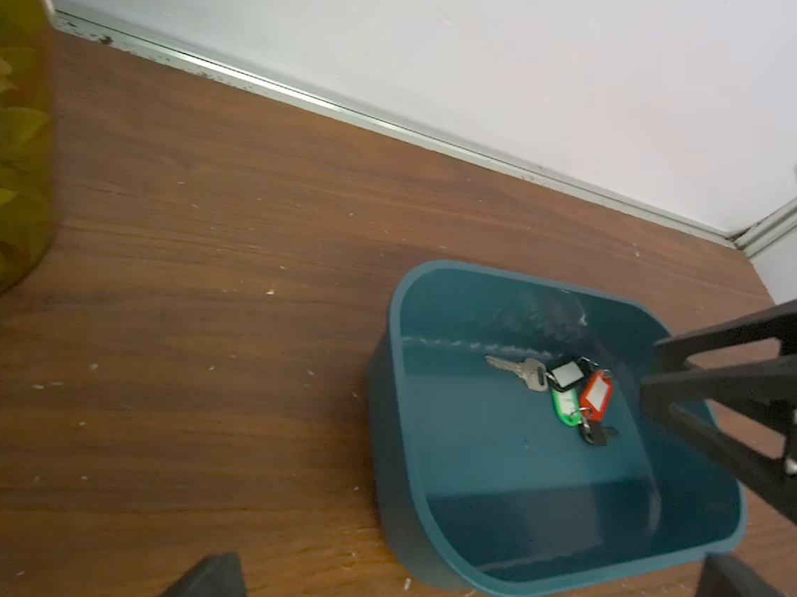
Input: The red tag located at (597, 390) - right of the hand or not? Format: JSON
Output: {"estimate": true}
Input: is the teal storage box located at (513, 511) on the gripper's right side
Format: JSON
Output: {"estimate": true}
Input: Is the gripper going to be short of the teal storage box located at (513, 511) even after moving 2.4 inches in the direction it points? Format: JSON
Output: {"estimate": true}
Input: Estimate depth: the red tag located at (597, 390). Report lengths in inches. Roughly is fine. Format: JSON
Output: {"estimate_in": 15}
